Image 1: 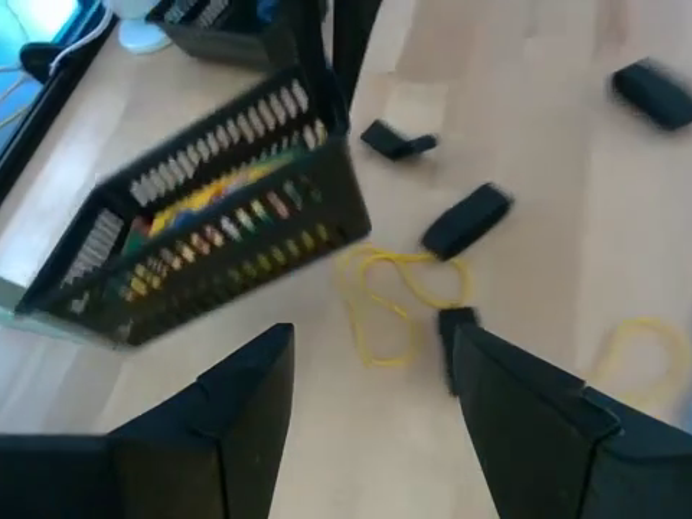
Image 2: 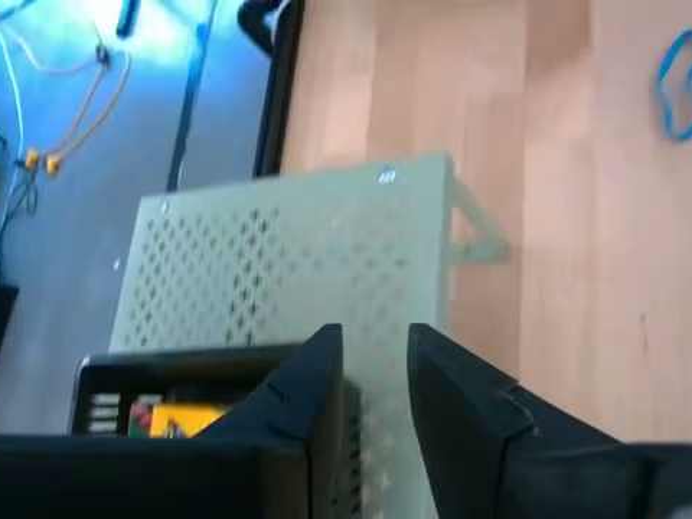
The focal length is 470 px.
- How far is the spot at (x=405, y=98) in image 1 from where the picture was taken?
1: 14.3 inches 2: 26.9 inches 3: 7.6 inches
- 1
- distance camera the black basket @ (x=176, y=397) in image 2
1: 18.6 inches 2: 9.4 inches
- 2
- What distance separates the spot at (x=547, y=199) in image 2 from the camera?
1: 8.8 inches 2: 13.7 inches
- 2
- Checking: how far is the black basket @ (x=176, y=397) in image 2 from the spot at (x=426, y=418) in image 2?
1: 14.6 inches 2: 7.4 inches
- 2
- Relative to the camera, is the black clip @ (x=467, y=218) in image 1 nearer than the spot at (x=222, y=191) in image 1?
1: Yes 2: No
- 2
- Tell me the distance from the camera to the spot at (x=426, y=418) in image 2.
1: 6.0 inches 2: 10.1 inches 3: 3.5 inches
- 3
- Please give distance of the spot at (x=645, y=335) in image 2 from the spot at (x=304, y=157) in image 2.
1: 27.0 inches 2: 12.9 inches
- 2
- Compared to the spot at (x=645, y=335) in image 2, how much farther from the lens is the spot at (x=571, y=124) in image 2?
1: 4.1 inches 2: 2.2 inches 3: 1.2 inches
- 2
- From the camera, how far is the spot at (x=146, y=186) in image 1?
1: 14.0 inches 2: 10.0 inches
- 2
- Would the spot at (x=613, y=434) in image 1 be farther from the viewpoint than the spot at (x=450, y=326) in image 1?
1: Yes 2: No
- 2
